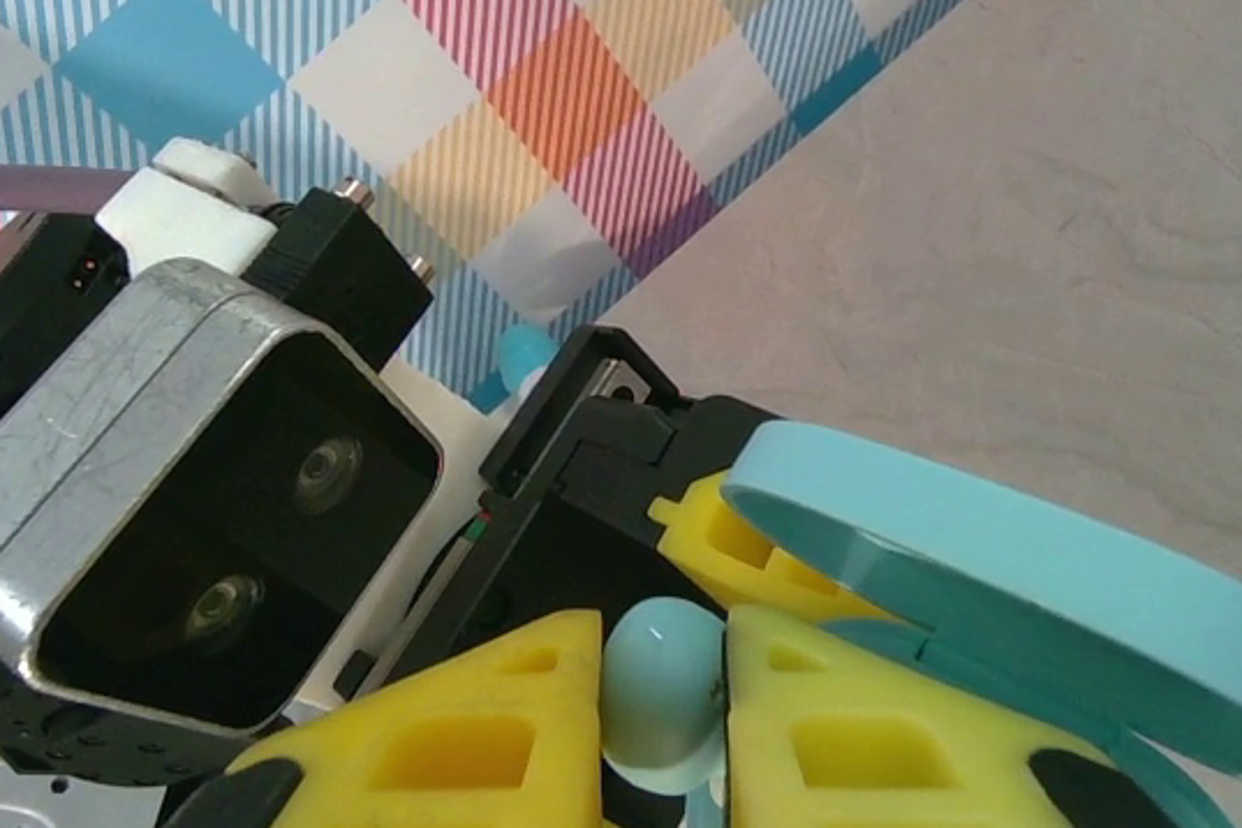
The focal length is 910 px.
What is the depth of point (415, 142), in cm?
60.6
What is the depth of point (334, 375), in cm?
9.8
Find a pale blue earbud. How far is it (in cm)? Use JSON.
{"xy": [662, 706], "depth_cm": 8.5}
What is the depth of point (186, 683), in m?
0.095
